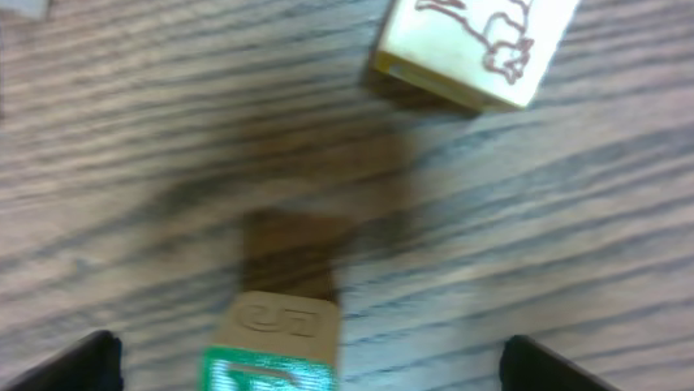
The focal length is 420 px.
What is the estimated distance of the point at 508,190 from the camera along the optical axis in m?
0.111

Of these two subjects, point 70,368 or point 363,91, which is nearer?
point 70,368

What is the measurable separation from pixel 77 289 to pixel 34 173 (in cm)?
3.5

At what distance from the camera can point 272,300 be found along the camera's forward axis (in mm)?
113

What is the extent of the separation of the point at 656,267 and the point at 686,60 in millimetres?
52

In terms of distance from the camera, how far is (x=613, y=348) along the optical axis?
11.8 centimetres

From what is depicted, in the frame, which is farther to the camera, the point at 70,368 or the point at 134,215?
the point at 134,215

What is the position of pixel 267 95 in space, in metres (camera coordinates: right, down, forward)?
(-0.021, -0.026, 0.109)

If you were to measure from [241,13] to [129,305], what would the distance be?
0.088m

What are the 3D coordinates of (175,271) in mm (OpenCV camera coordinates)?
(-49, 22, 117)

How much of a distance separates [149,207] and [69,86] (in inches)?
1.52

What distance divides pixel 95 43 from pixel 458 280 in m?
0.115

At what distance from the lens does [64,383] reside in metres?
0.069

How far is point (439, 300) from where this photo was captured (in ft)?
0.383

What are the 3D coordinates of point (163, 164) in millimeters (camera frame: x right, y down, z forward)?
(-50, -8, 112)

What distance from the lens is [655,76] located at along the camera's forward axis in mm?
106

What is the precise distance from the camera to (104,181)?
113mm

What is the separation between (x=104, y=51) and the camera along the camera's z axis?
10.7 cm

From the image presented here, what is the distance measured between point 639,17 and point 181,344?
0.147 meters

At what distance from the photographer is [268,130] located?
0.110m
